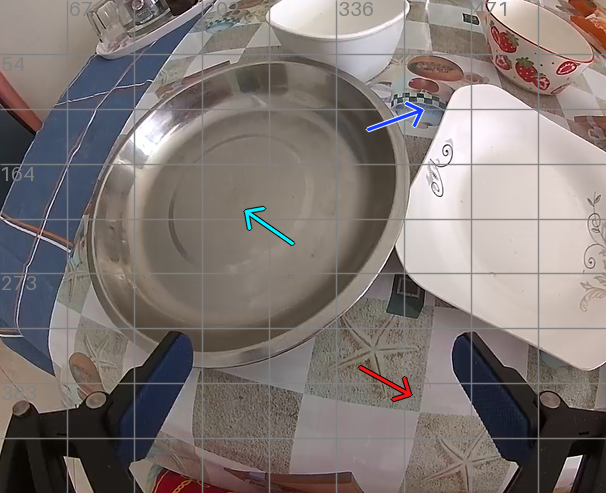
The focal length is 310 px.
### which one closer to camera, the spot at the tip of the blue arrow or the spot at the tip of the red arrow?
spot at the tip of the red arrow

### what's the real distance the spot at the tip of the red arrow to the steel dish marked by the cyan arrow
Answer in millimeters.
156

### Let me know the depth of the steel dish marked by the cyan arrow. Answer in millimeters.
209

